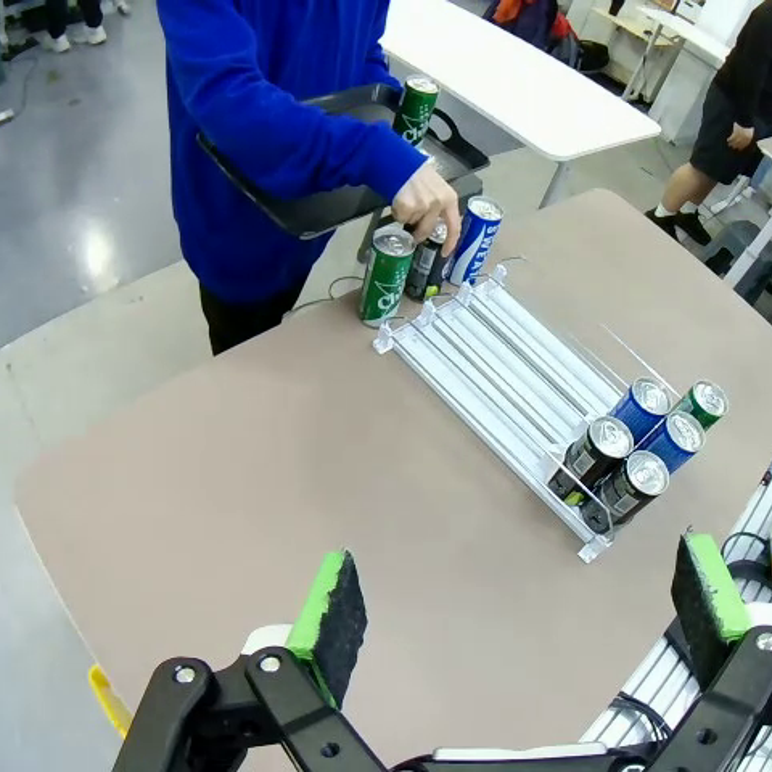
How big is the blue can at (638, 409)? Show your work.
True span ≈ 6.0 cm
Endpoints: (625, 423), (662, 387)
Span in pixels = √((662 − 625)² + (423 − 387)²) = 52 px
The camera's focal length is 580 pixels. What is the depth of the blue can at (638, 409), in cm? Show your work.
Depth = focal length × true span / span in pixels = 580 × 6.0 / 52 = 66.9 cm
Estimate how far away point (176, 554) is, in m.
0.516
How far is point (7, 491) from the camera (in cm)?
121.7
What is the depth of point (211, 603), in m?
0.500
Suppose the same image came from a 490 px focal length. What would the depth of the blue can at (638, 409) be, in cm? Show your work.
Depth = focal length × true span / span in pixels = 490 × 6.0 / 52 = 56.5 cm
